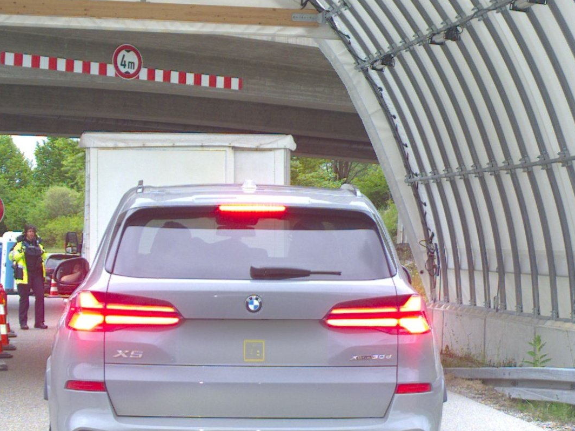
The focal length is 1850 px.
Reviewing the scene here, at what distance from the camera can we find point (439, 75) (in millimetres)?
23894

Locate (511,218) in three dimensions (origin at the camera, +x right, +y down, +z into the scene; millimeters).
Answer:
(2813, 34, 23187)

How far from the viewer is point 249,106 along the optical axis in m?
47.5

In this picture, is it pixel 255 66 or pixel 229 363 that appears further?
pixel 255 66

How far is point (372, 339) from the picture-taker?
28.4 feet

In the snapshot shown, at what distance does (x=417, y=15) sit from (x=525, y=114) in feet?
9.58

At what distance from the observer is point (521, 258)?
23147 millimetres

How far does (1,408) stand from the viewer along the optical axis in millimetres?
15786

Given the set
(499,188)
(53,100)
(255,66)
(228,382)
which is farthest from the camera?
(53,100)

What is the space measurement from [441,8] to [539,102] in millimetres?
2337

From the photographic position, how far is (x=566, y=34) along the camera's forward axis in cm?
1877

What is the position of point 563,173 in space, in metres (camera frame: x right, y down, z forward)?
(3.05, -0.46, 20.34)

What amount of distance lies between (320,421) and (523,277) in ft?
49.8

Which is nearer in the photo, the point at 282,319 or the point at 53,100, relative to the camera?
the point at 282,319

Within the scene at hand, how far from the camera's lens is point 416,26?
2371 centimetres

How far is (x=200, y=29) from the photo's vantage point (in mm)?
26302

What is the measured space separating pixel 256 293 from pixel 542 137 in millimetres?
12807

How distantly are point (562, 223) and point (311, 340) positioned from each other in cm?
1287

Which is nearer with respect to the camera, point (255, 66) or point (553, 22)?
point (553, 22)

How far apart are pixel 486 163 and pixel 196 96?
2358cm

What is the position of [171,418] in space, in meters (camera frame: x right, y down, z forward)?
(-0.54, 0.93, 8.56)

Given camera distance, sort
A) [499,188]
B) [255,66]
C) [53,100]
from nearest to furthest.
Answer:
[499,188], [255,66], [53,100]

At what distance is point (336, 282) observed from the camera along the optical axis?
8.88 meters
